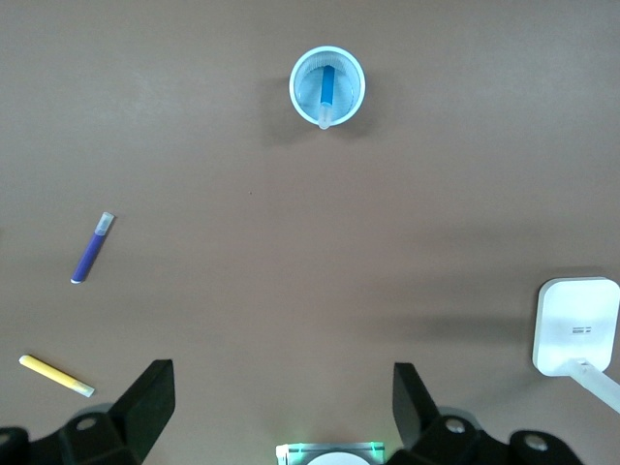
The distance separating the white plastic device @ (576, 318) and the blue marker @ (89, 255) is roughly 30.9 inches.
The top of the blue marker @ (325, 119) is 3.8 inches above the table.
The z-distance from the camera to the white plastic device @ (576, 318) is 23.3 inches.
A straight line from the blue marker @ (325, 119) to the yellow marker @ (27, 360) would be 25.6 inches long.
